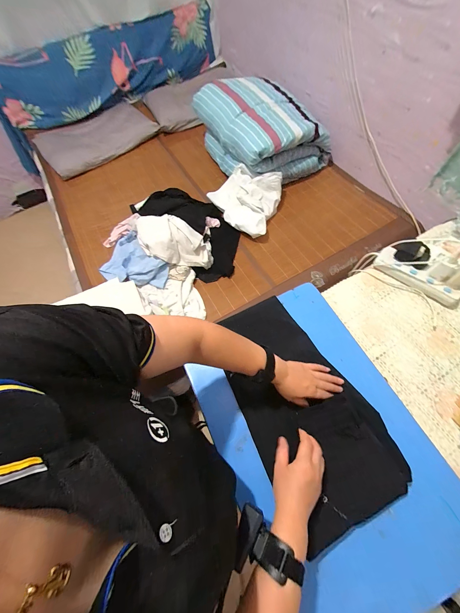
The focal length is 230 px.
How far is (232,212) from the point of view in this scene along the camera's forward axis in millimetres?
1175

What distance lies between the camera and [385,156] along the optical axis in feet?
3.788

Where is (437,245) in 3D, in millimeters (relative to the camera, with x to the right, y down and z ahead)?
(603, -176, 671)

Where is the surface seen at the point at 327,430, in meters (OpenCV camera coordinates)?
(0.193, 0.246, 0.457)

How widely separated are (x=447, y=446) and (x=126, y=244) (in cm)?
131.3

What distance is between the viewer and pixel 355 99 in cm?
113.9

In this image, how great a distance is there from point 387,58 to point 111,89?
1591 millimetres

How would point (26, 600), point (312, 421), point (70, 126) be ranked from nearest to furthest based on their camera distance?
1. point (26, 600)
2. point (312, 421)
3. point (70, 126)

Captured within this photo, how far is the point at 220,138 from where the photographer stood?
1.201 m

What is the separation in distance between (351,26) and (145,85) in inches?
56.49

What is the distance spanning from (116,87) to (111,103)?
0.110m

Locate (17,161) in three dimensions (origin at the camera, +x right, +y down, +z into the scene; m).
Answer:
(-1.590, -1.082, 1.728)

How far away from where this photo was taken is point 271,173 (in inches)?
45.34

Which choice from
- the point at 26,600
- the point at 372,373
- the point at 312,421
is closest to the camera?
the point at 26,600

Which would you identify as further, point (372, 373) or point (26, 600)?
point (372, 373)

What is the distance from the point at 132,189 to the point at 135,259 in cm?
70.0

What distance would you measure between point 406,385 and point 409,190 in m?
1.043

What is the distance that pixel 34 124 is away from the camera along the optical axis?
5.063 feet

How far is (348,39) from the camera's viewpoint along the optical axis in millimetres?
1033

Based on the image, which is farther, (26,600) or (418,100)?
(418,100)

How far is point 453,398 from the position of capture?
512 mm

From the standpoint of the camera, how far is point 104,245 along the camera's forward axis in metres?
1.201

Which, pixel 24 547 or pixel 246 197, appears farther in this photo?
pixel 246 197
